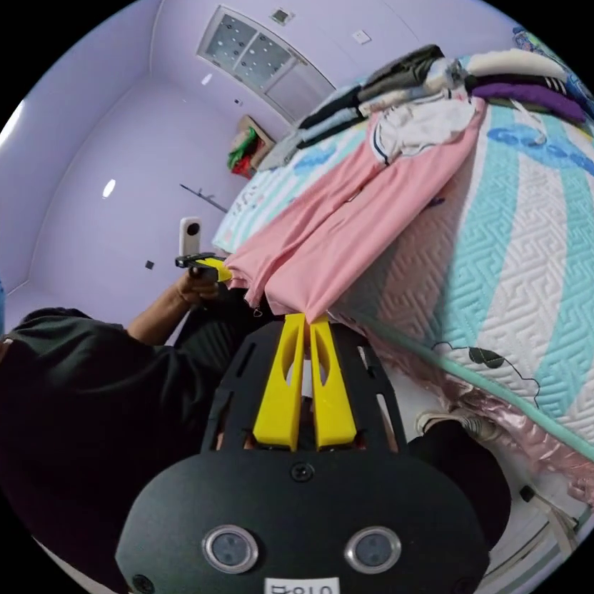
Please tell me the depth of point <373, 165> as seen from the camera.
Roughly 12.0 in.
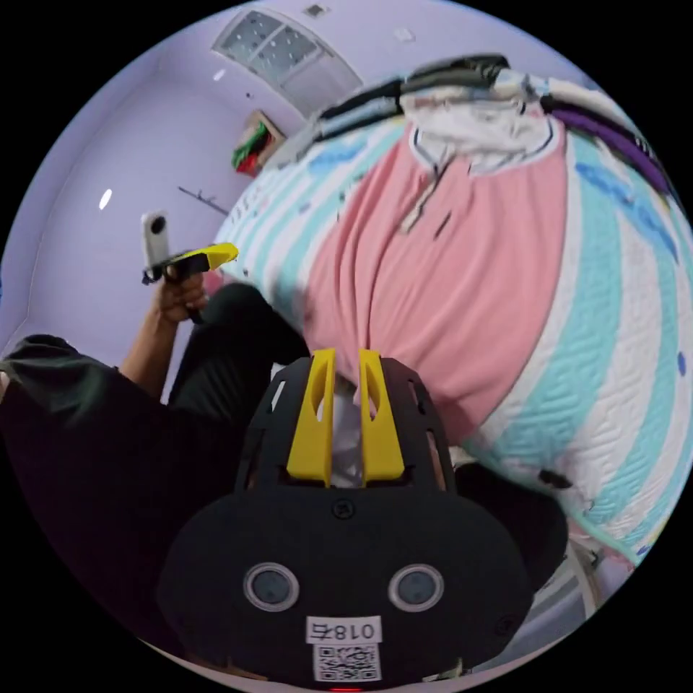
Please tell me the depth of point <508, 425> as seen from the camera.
Roughly 4.9 in.
